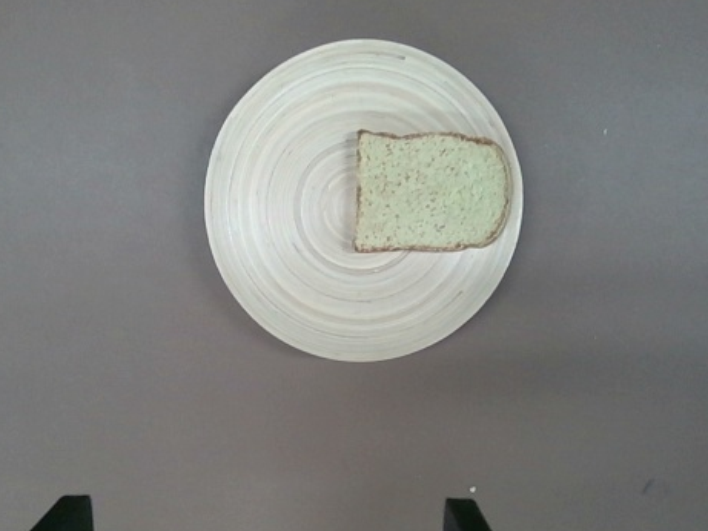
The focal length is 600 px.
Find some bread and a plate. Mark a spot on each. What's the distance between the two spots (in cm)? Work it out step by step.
Bread: at (435, 191), depth ≈ 56.1 cm
Plate: at (340, 303), depth ≈ 60.6 cm
Offset across the image ≈ 13.7 cm
Depth offset = 60.6 − 56.1 = 4.5 cm
Total distance = √(offset across the image² + depth offset²) = √(13.7² + 4.5²) = 14.4 cm
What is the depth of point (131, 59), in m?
0.592
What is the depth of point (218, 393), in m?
0.643
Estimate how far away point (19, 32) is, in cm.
59.0
